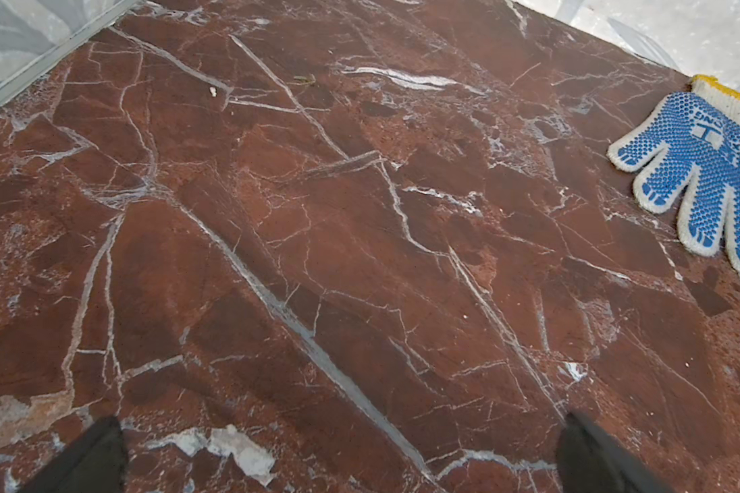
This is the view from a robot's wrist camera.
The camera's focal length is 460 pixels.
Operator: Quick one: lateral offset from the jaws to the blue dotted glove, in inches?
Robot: right: 12.7
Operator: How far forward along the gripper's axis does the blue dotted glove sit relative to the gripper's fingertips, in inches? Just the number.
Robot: 11.8
